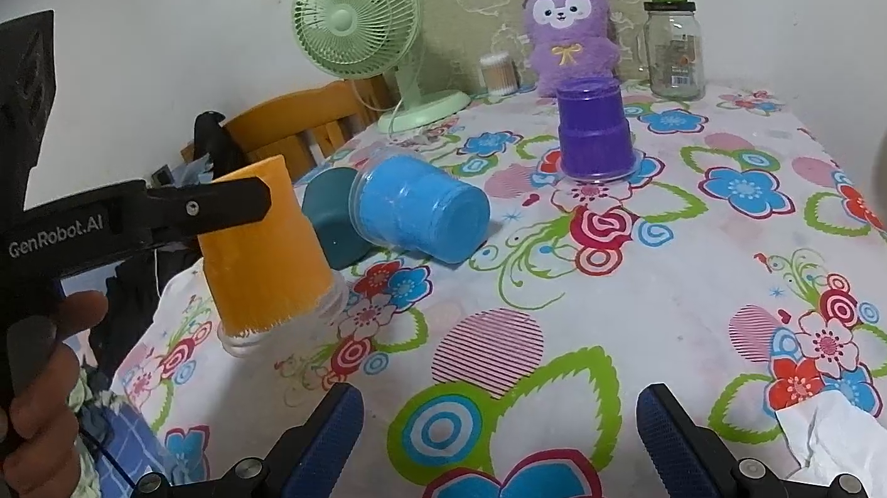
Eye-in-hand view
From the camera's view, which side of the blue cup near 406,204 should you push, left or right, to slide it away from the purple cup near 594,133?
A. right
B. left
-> A.
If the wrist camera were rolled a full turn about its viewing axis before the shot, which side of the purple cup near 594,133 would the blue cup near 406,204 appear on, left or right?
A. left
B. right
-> A.
